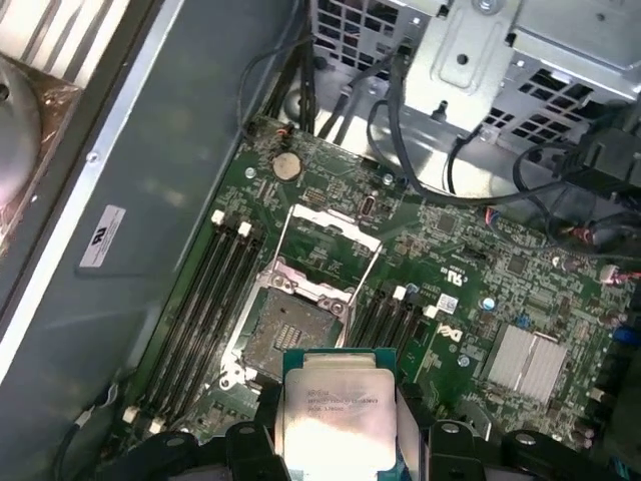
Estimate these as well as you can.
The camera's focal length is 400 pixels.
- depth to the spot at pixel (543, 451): 10.0 cm
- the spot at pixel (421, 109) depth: 21.1 cm
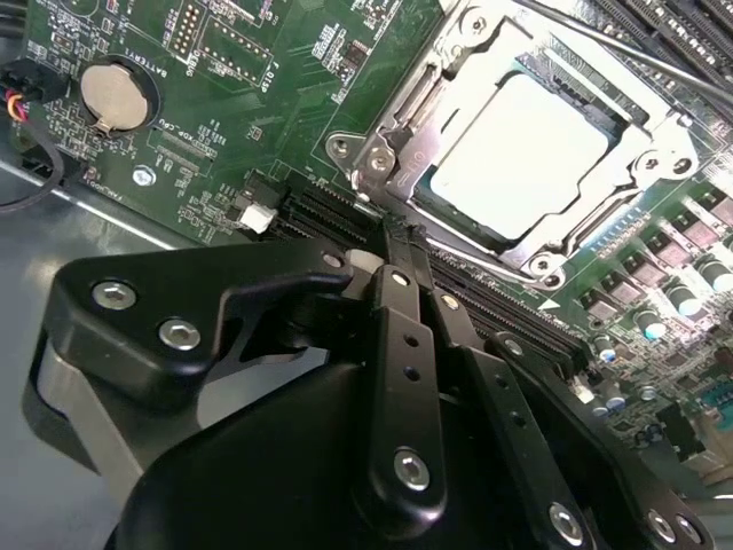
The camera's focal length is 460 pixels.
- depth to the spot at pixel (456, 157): 13.9 cm
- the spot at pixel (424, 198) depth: 15.2 cm
